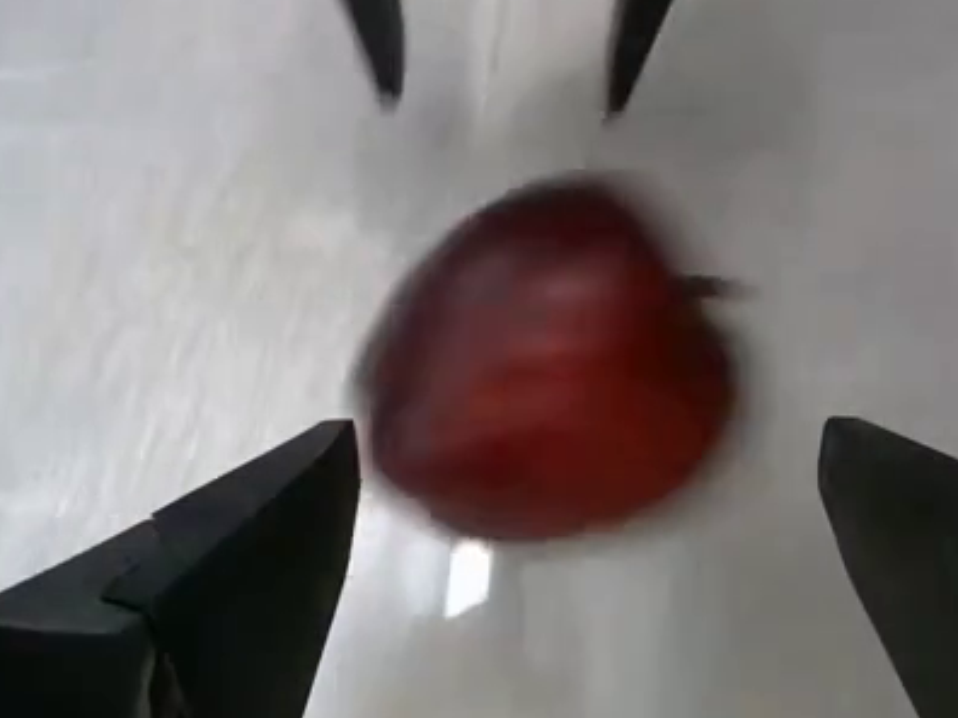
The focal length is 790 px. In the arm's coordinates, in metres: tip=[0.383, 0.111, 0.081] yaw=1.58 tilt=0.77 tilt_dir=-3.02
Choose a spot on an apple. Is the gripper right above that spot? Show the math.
Apple: pixel (555, 392)
Spot straight below the gripper: (598, 544)
Offset right in the image ≈ -0.006 m
Offset up in the image ≈ 0.017 m
Image right, in the arm's axes = (cos(yaw), sin(yaw)) = (cos(1.58), sin(1.58)) = (-0.009, 1.000)
Image up, in the arm's axes = (-sin(yaw), cos(yaw)) = (-1.000, -0.009)
Move = offset right × image right + offset up × image up = -0.006 × (-0.009, 1.000) + 0.017 × (-1.000, -0.009) = (-0.017, -0.006) m
Target = tip + move = (0.383, 0.111) + (-0.017, -0.006) = (0.366, 0.105) m
Length of the move = √((-0.017)² + (-0.006)²) = 0.018 m
Lined up (within 0.02 m)? 0.018 < 0.02, so yes
